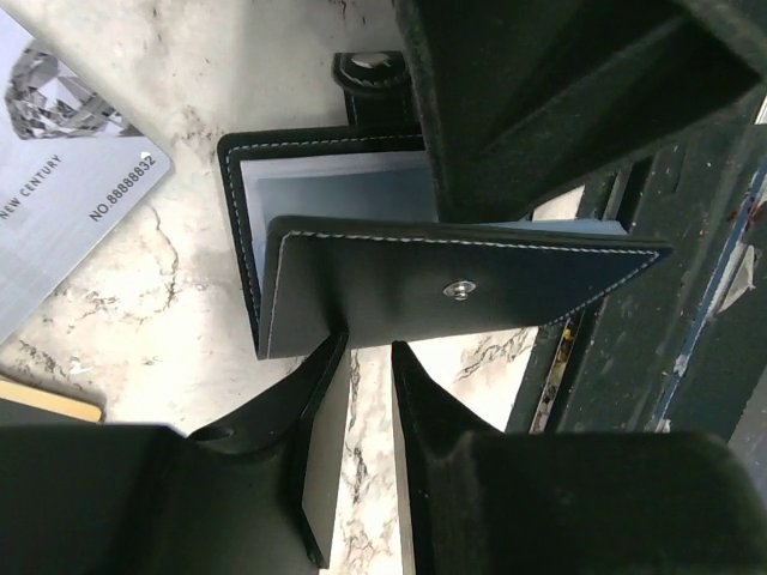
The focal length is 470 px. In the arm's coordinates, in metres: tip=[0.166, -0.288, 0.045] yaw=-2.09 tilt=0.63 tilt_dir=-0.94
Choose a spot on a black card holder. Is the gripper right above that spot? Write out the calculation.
Black card holder: at (387, 282)
Where the gripper would land: (362, 345)
Error right in the image ≈ 0.005 m
Error up in the image ≈ 0.026 m
Image right, in the arm's axes = (cos(yaw), sin(yaw)) = (cos(-2.09), sin(-2.09)) = (-0.496, -0.868)
Image up, in the arm's axes = (-sin(yaw), cos(yaw)) = (0.868, -0.496)
Move = error right * image right + error up * image up = 0.005 * (-0.496, -0.868) + 0.026 * (0.868, -0.496) = (0.020, -0.017) m
Target = tip + move = (0.166, -0.288) + (0.020, -0.017) = (0.186, -0.305) m
Length of the move = sqrt(0.020^2 + (-0.017)^2) = 0.026 m
Lined up (within 0.02 m)? 0.026 >= 0.02, so no
